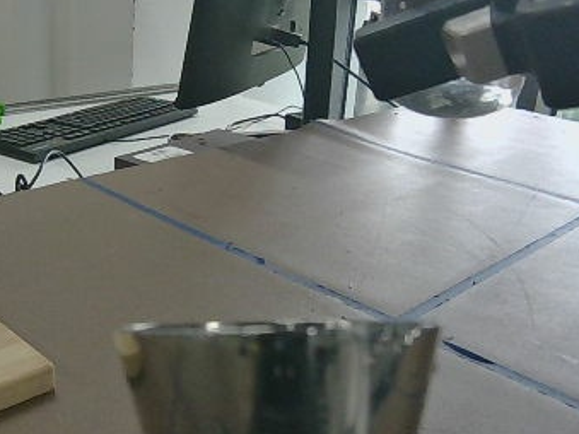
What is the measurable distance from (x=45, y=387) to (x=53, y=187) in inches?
14.68

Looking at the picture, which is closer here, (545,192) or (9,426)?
(9,426)

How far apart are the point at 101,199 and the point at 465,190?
407mm

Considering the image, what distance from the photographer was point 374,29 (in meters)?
0.227

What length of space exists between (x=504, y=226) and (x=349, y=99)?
53.1 cm

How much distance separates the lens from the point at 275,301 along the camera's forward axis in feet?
2.006

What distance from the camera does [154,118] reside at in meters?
1.435

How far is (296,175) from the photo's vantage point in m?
0.914

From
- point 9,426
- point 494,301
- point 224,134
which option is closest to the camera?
point 9,426

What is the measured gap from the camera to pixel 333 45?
1.198 metres

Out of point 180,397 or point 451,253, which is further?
point 451,253

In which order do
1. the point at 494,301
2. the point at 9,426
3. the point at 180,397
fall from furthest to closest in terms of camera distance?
1. the point at 494,301
2. the point at 9,426
3. the point at 180,397

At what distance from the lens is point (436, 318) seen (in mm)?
615

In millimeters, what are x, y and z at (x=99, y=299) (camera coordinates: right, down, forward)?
(-141, 62, 584)

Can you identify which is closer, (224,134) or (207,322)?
(207,322)

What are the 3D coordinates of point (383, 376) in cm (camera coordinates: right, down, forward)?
(1.7, 2.9, 15.0)

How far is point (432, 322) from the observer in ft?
1.994

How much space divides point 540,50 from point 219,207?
2.009 ft

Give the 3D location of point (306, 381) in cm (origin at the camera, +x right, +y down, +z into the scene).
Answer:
(0.3, 2.9, 14.5)

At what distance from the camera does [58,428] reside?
440 millimetres

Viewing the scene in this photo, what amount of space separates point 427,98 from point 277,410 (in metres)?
0.114

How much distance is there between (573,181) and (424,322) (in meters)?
0.468

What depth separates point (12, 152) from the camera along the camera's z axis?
1.205 metres
